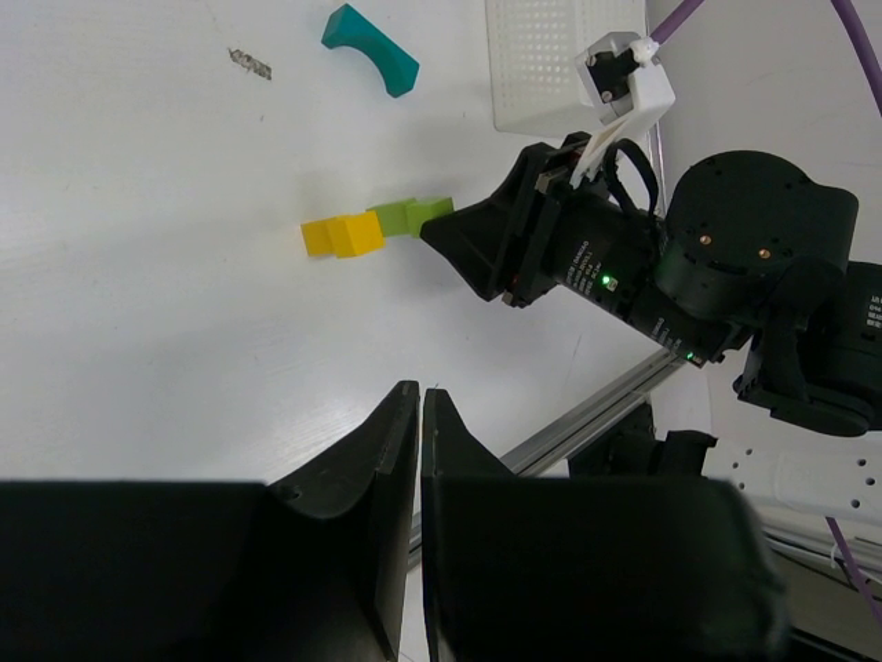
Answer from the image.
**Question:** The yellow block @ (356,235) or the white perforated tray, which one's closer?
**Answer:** the yellow block

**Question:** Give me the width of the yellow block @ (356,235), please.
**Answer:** around 3.4 centimeters

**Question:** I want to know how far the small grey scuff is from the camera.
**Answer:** around 36.6 centimeters

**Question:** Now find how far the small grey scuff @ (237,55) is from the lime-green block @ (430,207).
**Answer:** around 16.6 centimeters

